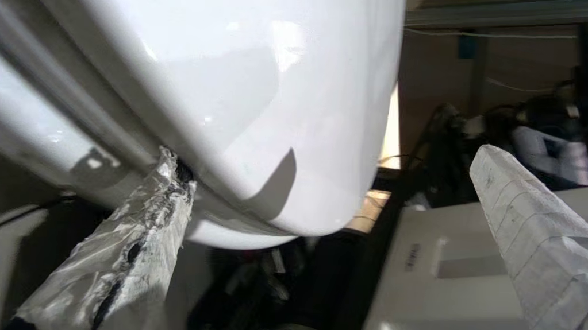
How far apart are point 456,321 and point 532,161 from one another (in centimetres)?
36.1

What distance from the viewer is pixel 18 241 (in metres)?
0.46

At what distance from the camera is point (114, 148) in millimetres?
119

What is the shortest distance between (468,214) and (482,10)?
83.8 cm

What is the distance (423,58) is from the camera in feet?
3.80

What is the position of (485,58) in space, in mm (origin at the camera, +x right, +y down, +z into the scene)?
(560, -309, 1092)

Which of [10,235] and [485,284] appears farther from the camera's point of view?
[10,235]

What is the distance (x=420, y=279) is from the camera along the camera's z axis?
1.183ft

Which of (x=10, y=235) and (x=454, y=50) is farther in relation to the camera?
(x=454, y=50)

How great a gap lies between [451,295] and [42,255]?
0.50 meters

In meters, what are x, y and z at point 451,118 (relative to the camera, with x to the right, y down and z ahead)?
(0.260, -0.076, 0.616)

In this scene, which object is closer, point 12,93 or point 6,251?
point 12,93

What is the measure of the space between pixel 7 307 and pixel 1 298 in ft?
0.05

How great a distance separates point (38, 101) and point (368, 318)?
33.5 centimetres

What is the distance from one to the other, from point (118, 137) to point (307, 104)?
3.63 inches

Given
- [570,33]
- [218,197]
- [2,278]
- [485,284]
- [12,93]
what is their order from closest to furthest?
[12,93] → [218,197] → [485,284] → [2,278] → [570,33]

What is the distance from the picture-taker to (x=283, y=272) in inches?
27.11

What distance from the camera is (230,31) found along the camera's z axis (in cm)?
12.3

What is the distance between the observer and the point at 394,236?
0.43 metres

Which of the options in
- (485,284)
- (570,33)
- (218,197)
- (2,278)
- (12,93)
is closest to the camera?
(12,93)

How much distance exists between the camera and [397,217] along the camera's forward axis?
1.507ft

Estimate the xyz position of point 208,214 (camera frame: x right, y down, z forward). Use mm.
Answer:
(-38, 22, 164)

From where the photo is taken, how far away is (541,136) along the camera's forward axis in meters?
0.54
